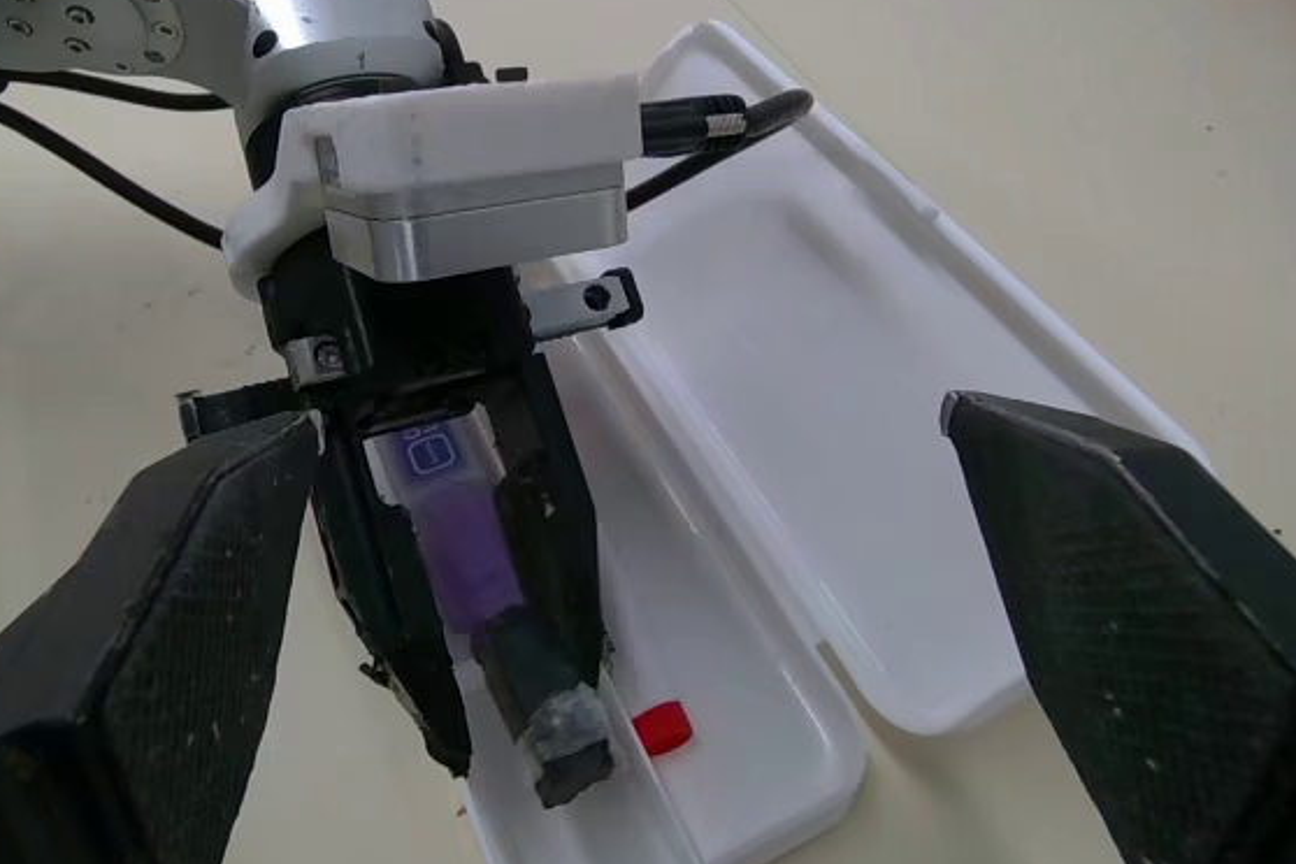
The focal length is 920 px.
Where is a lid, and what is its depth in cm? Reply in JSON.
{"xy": [821, 303], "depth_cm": 24.2}
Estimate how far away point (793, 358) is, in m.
0.25
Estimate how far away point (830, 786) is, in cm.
21.1
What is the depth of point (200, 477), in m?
0.08
